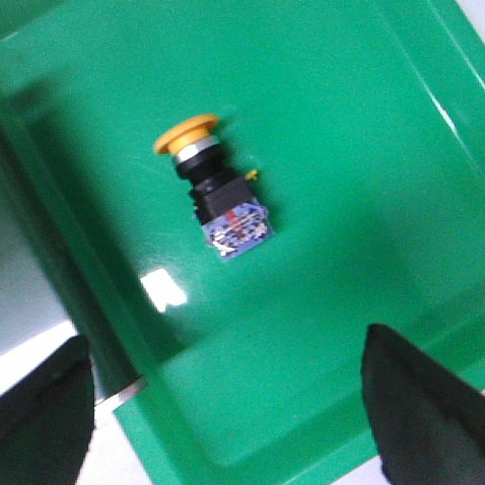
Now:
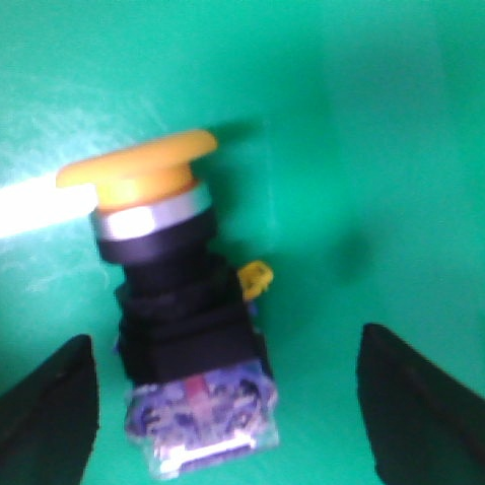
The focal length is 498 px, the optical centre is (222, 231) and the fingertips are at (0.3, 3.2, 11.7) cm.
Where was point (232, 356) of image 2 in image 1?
[242, 196]
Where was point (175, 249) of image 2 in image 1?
[207, 159]
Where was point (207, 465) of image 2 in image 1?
[244, 251]
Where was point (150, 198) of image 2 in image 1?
[193, 141]
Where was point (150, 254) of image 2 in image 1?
[197, 163]
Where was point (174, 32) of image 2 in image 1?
[187, 87]
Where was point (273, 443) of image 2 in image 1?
[271, 235]
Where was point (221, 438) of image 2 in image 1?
[248, 237]
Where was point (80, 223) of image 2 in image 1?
[168, 167]
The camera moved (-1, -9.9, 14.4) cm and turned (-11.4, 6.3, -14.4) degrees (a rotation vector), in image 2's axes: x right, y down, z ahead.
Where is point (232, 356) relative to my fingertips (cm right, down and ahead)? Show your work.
In image 1: (242, 196)
Lens distortion: small
Without the rotation = (242, 196) rotated by (11.4, -6.3, 14.4) degrees = (208, 94)
Disparity in y = 94 - 356 = -262 px
Pixels from centre = 94 - 231 = -137 px
Depth = (focal length * move down - pixels from centre * move ahead) / disparity = (498 * (-9.9) - (-137) * 14.4) / (-262) = (-4930.2 - (-1972.8)) / (-262) = -2957.4 / (-262) = 11.3 cm
Right of the camera = (x - centre x) * depth / focal length = (232 - 222) * 11.3 / 498 = 0.2 cm
Down from the camera = (y - centre y) * depth / focal length = (356 - 231) * 11.3 / 498 = 2.8 cm
From the fingertips = (right, down, depth) - fingertips = (0.2, 2.8, 11.3) - (0.3, 3.2, 11.7) = (-0.1, -0.4, -0.4) cm
Between the fingers? yes
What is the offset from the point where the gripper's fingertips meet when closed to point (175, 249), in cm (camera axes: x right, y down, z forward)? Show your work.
In image 1: (207, 159)
Lens distortion: small
Without the rotation = (207, 159) rotated by (11.4, -6.3, 14.4) degrees = (183, 45)
Disparity in y = 45 - 249 = -204 px
Pixels from centre = 45 - 231 = -186 px
Depth = (focal length * move down - pixels from centre * move ahead) / disparity = (498 * (-9.9) - (-186) * 14.4) / (-204) = (-4930.2 - (-2678.4)) / (-204) = -2251.8 / (-204) = 11.0 cm
Right of the camera = (x - centre x) * depth / focal length = (175 - 222) * 11.0 / 498 = -1.0 cm
Down from the camera = (y - centre y) * depth / focal length = (249 - 231) * 11.0 / 498 = 0.4 cm
From the fingertips = (right, down, depth) - fingertips = (-1.0, 0.4, 11.0) - (0.3, 3.2, 11.7) = (-1.3, -2.8, -0.7) cm
Between the fingers? no
